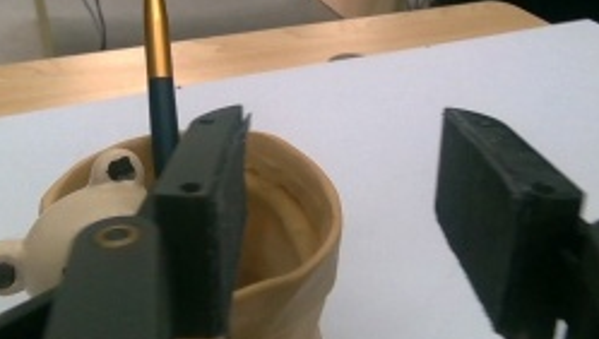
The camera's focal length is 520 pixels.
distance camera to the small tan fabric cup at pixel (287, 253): 16.7 centimeters
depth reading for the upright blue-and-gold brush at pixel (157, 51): 14.7 centimeters
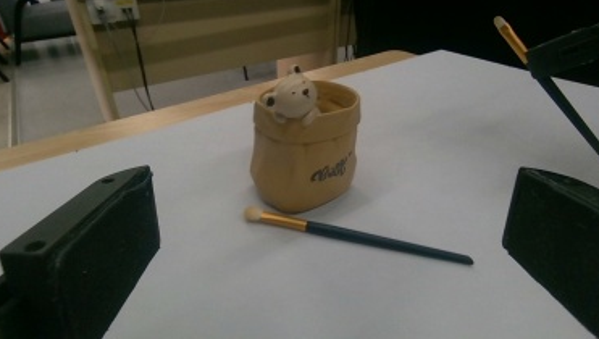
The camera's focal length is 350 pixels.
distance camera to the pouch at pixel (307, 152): 23.7 centimeters
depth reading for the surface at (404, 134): 37.2 centimeters
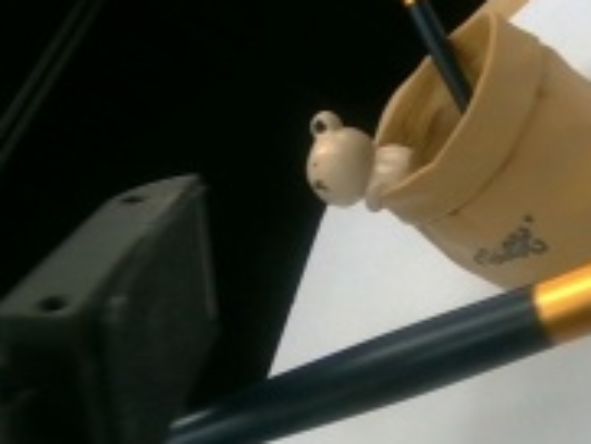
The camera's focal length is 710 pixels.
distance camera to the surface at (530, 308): 7.9 centimeters
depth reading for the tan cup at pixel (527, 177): 21.2 centimeters
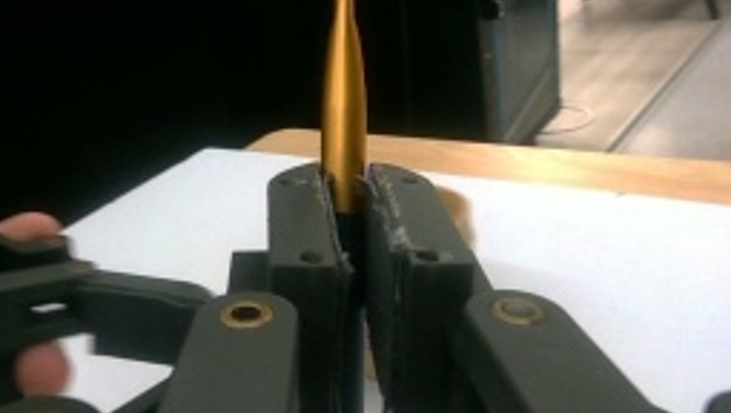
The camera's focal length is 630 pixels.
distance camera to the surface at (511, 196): 43.9 centimeters
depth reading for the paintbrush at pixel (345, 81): 9.5 centimeters
